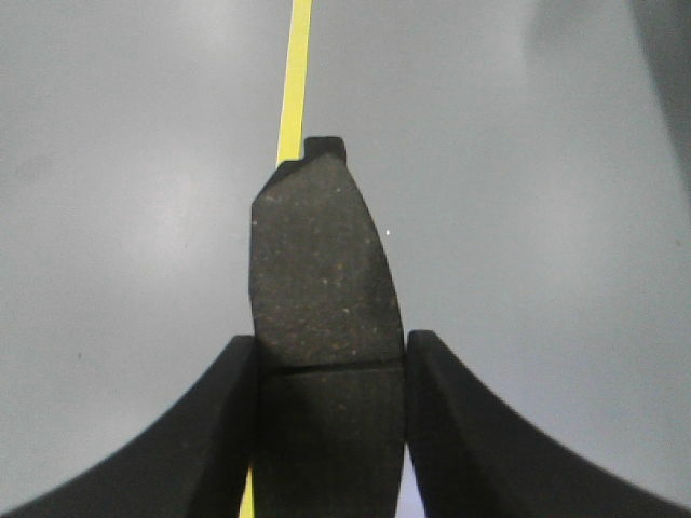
[request] how far is the point at (382, 284) from the point at (515, 432) in real life
A) 5.2 centimeters
B) 7.5 centimeters
[reply] A) 5.2 centimeters
[request] Straight-line distance, the point at (274, 465) to the point at (286, 491)?
[reply] 0.7 centimeters
[request] What is the depth value of the point at (515, 432)?
A) 15.0 centimeters
B) 8.0 centimeters
[reply] B) 8.0 centimeters
[request] Range to the point at (308, 381)?
A) 7.7 centimeters
B) 19.0 centimeters
C) 12.1 centimeters
[reply] C) 12.1 centimeters
[request] Tell me the distance from the viewpoint to the point at (127, 472).
A) 11.3 centimeters
B) 6.7 centimeters
[reply] B) 6.7 centimeters
[request] What is the depth value of the point at (274, 465)?
A) 23.2 centimeters
B) 11.5 centimeters
[reply] B) 11.5 centimeters
